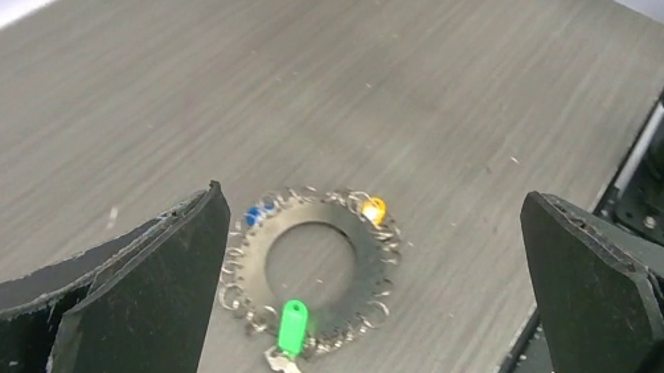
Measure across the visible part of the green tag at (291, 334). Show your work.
Physical span ≈ 4.7 cm
Edges: (289, 354), (297, 300)
Apparent span = √((297 − 289)² + (354 − 300)²) = 55 px
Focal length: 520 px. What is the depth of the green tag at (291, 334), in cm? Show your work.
Depth = focal length × physical span / apparent span = 520 × 4.7 / 55 = 44.4 cm
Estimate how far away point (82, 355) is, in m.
0.07
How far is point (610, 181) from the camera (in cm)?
57.3
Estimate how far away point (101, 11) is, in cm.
66.7
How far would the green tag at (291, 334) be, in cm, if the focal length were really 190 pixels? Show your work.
Depth = focal length × physical span / apparent span = 190 × 4.7 / 55 = 16.2 cm
